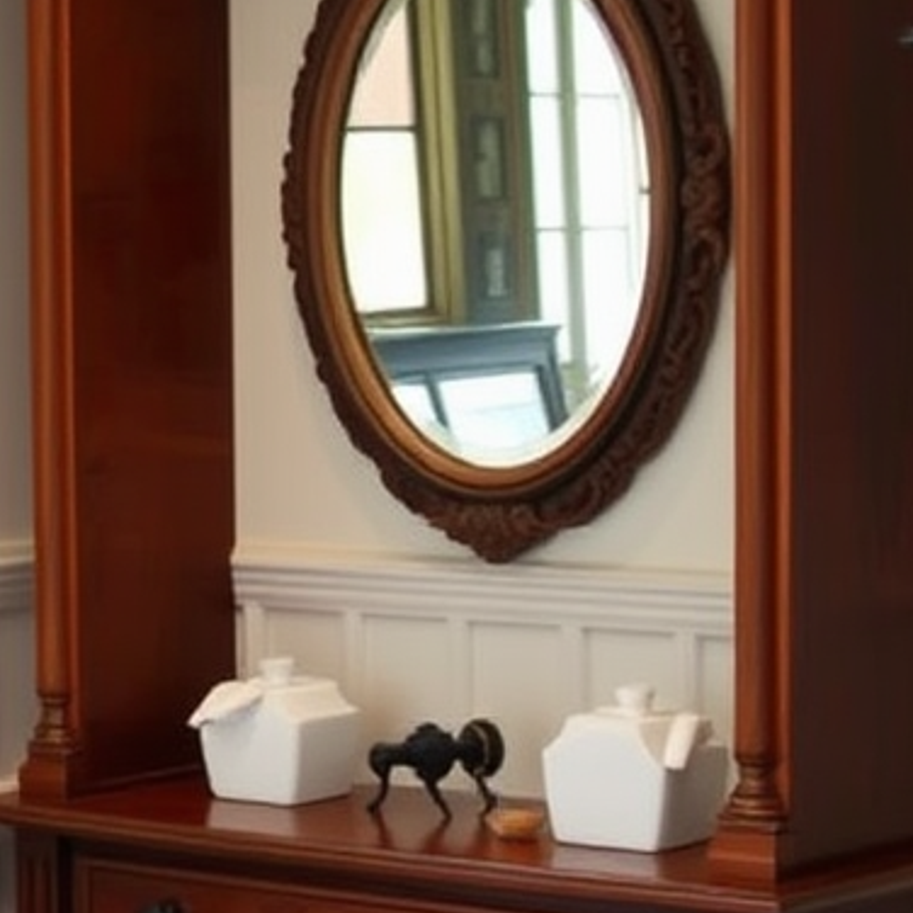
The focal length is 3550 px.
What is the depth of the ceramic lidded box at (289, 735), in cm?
394.3
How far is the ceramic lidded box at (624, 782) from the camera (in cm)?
358.0
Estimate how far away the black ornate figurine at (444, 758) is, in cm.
384.6
